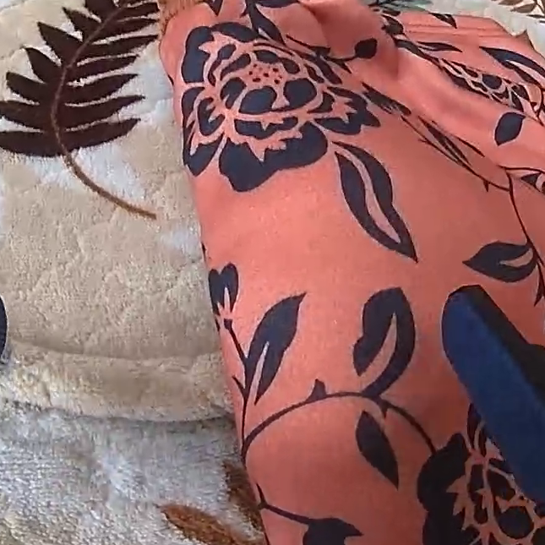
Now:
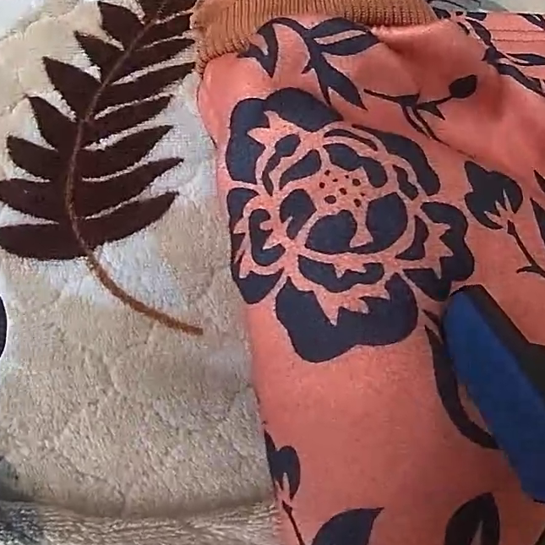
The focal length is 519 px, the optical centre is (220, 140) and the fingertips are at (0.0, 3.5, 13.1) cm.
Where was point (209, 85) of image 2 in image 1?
[169, 33]
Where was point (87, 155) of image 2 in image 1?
[69, 88]
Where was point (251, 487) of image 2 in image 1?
[194, 345]
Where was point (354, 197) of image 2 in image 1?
[274, 78]
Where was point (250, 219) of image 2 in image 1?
[198, 108]
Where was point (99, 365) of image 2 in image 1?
[69, 234]
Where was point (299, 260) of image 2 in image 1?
[235, 122]
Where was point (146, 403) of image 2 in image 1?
[107, 267]
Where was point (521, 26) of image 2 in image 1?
[431, 22]
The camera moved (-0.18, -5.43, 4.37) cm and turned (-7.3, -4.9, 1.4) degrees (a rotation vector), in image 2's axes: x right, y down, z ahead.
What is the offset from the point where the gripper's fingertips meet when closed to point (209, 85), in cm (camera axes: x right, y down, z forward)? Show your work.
In image 1: (169, 33)
Lens distortion: small
Corrected for the turn = (169, 33) rotated by (7.3, 4.9, -1.4) degrees = (209, -37)
Disparity in y = -37 - 85 = -122 px
Pixels from centre = -37 - 140 = -177 px
Depth = (focal length × move down - pixels from centre × move ahead) / disparity = (519 × (-5.43) - (-177) × 4.37) / (-122) = (-2818.17 - (-773.49)) / (-122) = -2044.68 / (-122) = 16.8 cm
Right of the camera = (x - centre x) × depth / focal length = (209 - 220) × 16.8 / 519 = -0.4 cm
Down from the camera = (y - centre y) × depth / focal length = (85 - 140) × 16.8 / 519 = -1.8 cm
From the fingertips = (right, down, depth) - fingertips = (-0.4, -1.8, 16.8) - (0.0, 3.5, 13.1) = (-0.4, -5.3, 3.7) cm
Between the fingers? no
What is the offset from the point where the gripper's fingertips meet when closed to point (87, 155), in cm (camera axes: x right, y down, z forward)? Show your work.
In image 1: (69, 88)
Lens distortion: small
Corrected for the turn = (69, 88) rotated by (7.3, 4.9, -1.4) degrees = (112, 25)
Disparity in y = 25 - 155 = -130 px
Pixels from centre = 25 - 140 = -115 px
Depth = (focal length × move down - pixels from centre × move ahead) / disparity = (519 × (-5.43) - (-115) × 4.37) / (-130) = (-2818.17 - (-502.55)) / (-130) = -2315.62 / (-130) = 17.8 cm
Right of the camera = (x - centre x) × depth / focal length = (87 - 220) × 17.8 / 519 = -4.6 cm
Down from the camera = (y - centre y) × depth / focal length = (155 - 140) × 17.8 / 519 = 0.5 cm
From the fingertips = (right, down, depth) - fingertips = (-4.6, 0.5, 17.8) - (0.0, 3.5, 13.1) = (-4.6, -3.0, 4.7) cm
Between the fingers? no
